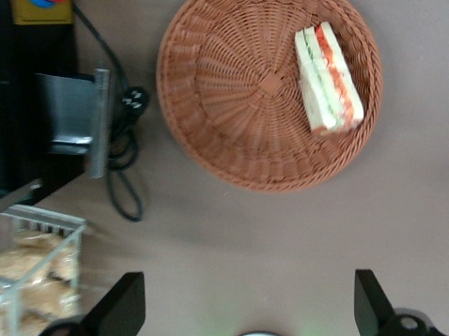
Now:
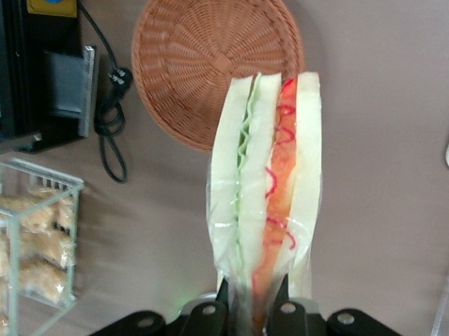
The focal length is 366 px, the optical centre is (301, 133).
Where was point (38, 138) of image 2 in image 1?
[37, 185]
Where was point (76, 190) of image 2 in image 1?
[78, 234]
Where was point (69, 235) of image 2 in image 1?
[70, 284]
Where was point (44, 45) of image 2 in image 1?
[34, 65]
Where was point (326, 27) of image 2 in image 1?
[397, 42]
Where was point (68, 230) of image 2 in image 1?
[68, 280]
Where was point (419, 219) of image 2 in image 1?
out of view
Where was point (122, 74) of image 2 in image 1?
[137, 96]
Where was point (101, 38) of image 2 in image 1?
[105, 50]
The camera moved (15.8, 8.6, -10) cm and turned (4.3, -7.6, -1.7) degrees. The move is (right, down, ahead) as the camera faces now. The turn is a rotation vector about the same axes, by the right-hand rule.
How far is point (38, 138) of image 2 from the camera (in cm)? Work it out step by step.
Match in image 1: (37, 185)
Lens distortion: small
Corrected for the turn = (37, 185) rotated by (-4.3, 7.6, 1.7) degrees = (100, 201)
Disparity in y = 201 - 138 = 63 px
Pixels from centre = 201 - 133 = 68 px
Depth = (focal length * move down - pixels from centre * move ahead) / disparity = (366 * 8.6 - 68 * (-10)) / 63 = (3147.6 - (-680)) / 63 = 3827.6 / 63 = 60.8 cm
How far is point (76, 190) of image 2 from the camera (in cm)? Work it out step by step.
Match in image 1: (78, 234)
Lens distortion: small
Corrected for the turn = (78, 234) rotated by (-4.3, 7.6, 1.7) degrees = (133, 250)
Disparity in y = 250 - 190 = 60 px
Pixels from centre = 250 - 133 = 117 px
Depth = (focal length * move down - pixels from centre * move ahead) / disparity = (366 * 8.6 - 117 * (-10)) / 60 = (3147.6 - (-1170)) / 60 = 4317.6 / 60 = 72.0 cm
